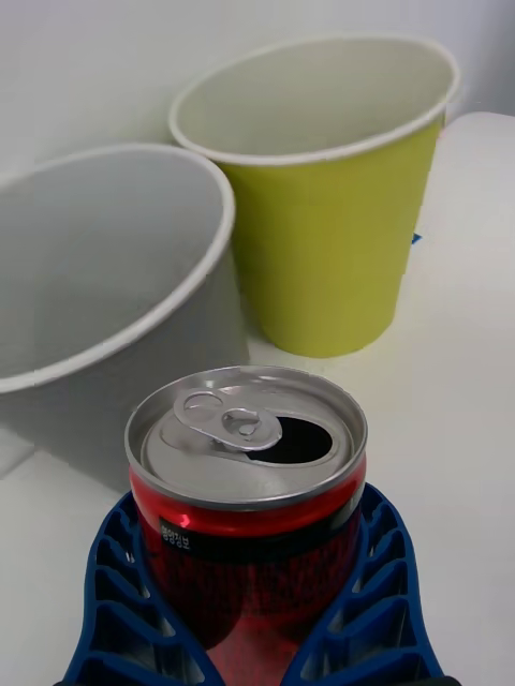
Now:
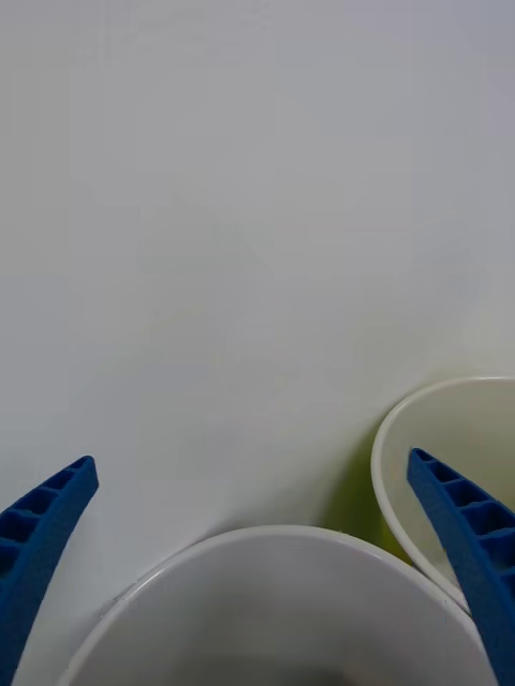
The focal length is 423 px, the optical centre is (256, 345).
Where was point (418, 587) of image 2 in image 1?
[173, 149]
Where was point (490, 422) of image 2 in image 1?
[302, 88]
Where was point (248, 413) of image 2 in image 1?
[16, 26]
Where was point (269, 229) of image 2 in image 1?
out of view
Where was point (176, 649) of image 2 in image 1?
[24, 258]
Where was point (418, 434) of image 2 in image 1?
[231, 99]
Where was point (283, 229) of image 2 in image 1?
out of view
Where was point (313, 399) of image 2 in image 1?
[94, 32]
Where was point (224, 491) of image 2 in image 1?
[25, 116]
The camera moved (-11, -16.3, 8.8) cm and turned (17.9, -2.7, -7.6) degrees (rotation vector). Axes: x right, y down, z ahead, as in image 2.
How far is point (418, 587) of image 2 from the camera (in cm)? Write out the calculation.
Same point in image 1: (173, 149)
Lens distortion: small
Corrected for the turn = (173, 149) rotated by (-17.9, 2.7, 7.6) degrees = (216, 287)
Disparity in y = 287 - 587 = -300 px
Pixels from centre = 287 - 345 = -58 px
Depth = (focal length · move down - pixels from centre · move ahead) / disparity = (423 · (-16.3) - (-58) · 8.8) / (-300) = (-6894.9 - (-510.4)) / (-300) = -6384.5 / (-300) = 21.3 cm
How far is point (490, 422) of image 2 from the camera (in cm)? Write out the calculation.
Same point in image 1: (302, 88)
Lens distortion: small
Corrected for the turn = (302, 88) rotated by (-17.9, 2.7, 7.6) degrees = (337, 251)
Disparity in y = 251 - 422 = -171 px
Pixels from centre = 251 - 345 = -94 px
Depth = (focal length · move down - pixels from centre · move ahead) / disparity = (423 · (-16.3) - (-94) · 8.8) / (-171) = (-6894.9 - (-827.2)) / (-171) = -6067.7 / (-171) = 35.5 cm
